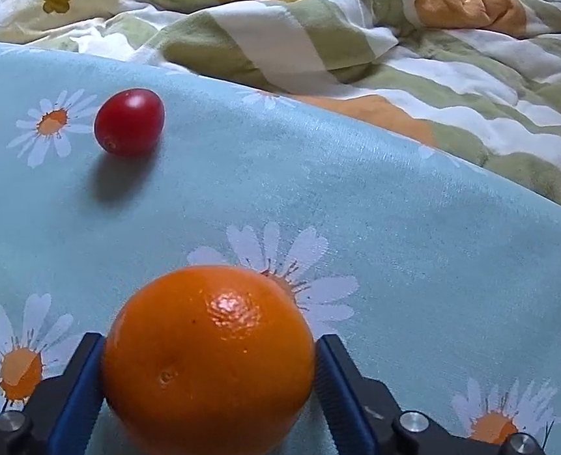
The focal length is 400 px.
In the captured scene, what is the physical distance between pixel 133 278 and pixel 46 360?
1.86 inches

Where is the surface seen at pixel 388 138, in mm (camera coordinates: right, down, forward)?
(51, -41, 179)

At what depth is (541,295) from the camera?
140mm

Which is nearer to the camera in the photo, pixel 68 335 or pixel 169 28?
pixel 68 335

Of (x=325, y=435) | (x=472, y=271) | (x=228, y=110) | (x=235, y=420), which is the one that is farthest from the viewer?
(x=228, y=110)

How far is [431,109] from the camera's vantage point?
417 millimetres

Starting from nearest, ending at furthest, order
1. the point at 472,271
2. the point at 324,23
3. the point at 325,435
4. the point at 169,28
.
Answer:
1. the point at 325,435
2. the point at 472,271
3. the point at 169,28
4. the point at 324,23

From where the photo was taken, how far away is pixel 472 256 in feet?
0.489

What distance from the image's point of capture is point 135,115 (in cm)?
15.5

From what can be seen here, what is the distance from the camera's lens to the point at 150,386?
85 mm

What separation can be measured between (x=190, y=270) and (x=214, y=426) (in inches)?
1.64

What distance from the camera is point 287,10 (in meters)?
0.397

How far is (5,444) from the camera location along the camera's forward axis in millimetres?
56

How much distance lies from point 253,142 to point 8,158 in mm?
131

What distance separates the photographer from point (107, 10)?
0.555 m

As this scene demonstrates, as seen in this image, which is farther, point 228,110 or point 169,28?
point 169,28

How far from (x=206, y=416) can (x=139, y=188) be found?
0.109m

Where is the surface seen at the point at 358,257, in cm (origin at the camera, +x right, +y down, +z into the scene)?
(2.9, 1.1, 14.8)

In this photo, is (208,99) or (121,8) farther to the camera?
(121,8)

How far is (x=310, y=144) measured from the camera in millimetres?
175

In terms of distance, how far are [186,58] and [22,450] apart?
39.4 cm

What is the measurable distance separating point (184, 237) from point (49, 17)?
66.2cm

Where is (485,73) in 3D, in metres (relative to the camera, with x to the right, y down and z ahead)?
(0.303, -0.219, 0.492)
